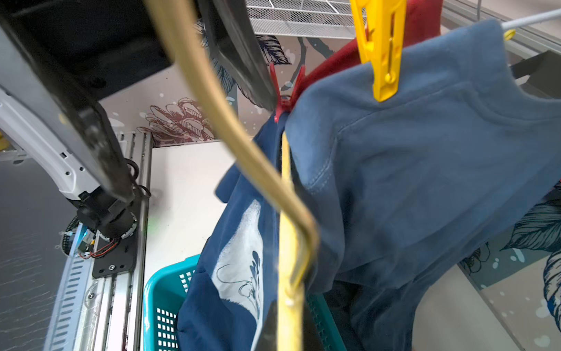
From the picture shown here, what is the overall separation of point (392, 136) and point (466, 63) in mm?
54

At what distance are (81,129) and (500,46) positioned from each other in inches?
8.33

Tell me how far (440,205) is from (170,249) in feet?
1.675

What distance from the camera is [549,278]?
448 mm

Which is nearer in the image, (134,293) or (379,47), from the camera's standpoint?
(379,47)

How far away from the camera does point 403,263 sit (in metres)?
0.307

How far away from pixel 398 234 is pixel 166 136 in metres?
0.734

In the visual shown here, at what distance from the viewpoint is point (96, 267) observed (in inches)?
18.26

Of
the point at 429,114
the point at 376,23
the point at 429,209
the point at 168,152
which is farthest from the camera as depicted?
the point at 168,152

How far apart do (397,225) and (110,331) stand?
502 millimetres

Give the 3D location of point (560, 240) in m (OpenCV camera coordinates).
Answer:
(0.538, 0.117, 0.429)

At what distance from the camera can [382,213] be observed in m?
0.230

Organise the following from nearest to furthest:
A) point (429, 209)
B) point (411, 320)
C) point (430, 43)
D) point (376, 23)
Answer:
1. point (376, 23)
2. point (430, 43)
3. point (429, 209)
4. point (411, 320)

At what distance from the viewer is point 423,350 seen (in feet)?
1.445

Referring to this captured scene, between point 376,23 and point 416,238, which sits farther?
point 416,238

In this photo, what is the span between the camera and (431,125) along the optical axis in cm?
15.8

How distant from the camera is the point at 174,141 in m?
0.780

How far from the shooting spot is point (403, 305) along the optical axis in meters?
0.418

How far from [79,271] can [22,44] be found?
53.5cm

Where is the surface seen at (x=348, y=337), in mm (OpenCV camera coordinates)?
(131, 288, 435)

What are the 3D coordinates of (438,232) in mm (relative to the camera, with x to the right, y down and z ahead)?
(205, 69, 294)

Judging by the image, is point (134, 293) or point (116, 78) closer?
point (116, 78)

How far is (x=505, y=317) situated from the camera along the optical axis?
513 millimetres
